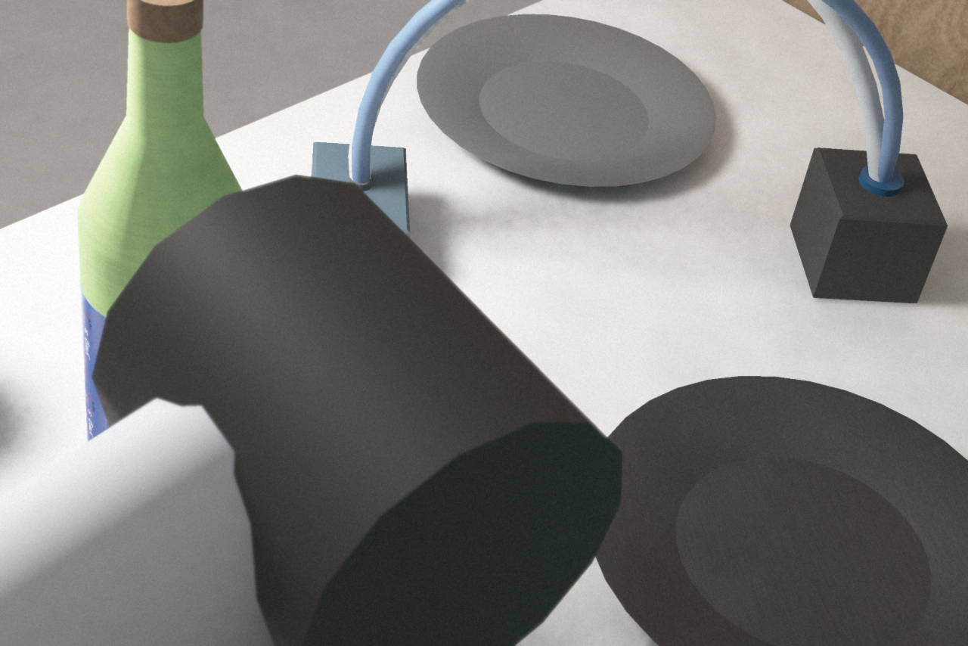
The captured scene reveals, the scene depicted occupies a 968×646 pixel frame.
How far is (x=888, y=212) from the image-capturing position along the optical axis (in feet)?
3.304

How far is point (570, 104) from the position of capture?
3.821 feet

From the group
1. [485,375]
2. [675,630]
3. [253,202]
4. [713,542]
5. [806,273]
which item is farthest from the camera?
[806,273]

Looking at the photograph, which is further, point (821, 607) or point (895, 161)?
point (895, 161)

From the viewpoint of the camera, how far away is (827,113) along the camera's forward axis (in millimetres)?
1206

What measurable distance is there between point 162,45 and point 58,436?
0.964 ft

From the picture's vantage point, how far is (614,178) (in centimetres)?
108.8

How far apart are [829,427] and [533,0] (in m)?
2.296

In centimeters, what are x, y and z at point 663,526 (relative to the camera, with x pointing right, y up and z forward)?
(9.5, -10.7, 87.2)

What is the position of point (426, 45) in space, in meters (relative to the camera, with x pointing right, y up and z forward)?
(-0.104, 0.497, 2.965)

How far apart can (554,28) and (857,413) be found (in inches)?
16.48

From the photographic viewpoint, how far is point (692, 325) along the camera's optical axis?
3.306ft

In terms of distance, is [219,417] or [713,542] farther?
[713,542]

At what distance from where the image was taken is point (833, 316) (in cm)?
103.1

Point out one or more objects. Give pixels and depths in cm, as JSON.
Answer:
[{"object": "plate", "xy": [566, 100], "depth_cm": 116.8}]

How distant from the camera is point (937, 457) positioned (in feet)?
3.033

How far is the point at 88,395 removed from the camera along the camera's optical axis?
779 millimetres

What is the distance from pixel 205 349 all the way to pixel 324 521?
58 millimetres
